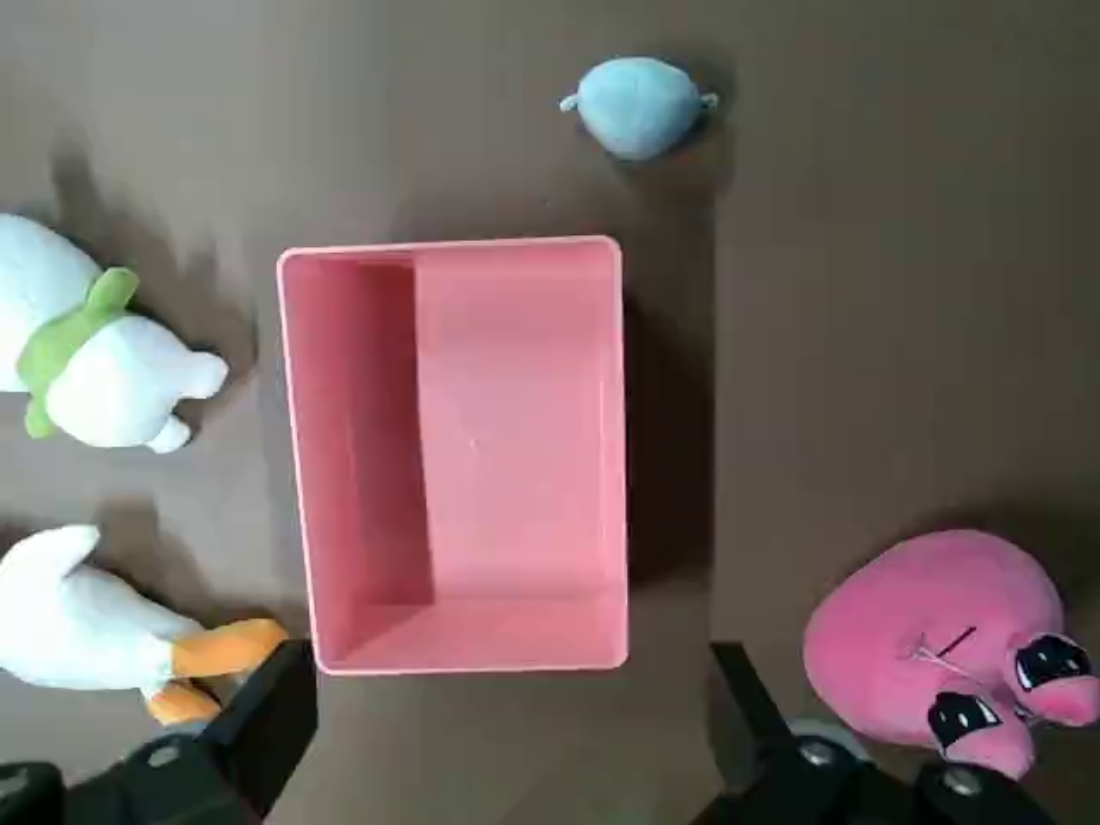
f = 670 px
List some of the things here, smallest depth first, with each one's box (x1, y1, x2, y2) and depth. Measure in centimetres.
pink plush toy: [804, 531, 1100, 779]; 46.2 cm
small blue plush toy: [560, 57, 718, 162]; 48.0 cm
white plush toy: [0, 215, 229, 454]; 48.8 cm
white plush toy: [0, 524, 287, 724]; 54.5 cm
pink plastic box: [278, 237, 627, 674]; 57.8 cm

